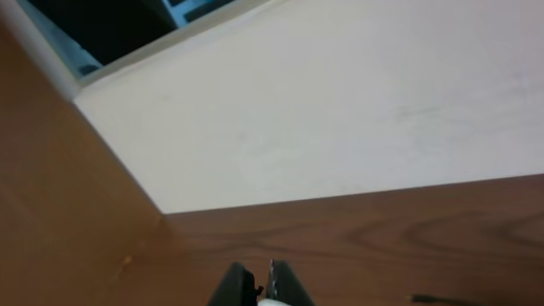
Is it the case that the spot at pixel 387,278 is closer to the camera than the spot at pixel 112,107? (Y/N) Y
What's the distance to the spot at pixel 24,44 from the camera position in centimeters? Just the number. 63.6
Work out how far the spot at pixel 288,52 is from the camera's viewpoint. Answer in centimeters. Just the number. 50.0
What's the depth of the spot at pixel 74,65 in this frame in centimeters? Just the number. 71.3
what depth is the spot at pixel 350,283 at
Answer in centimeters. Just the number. 47.6
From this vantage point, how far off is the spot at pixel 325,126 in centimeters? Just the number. 55.3
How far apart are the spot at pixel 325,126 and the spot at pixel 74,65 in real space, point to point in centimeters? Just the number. 55.5
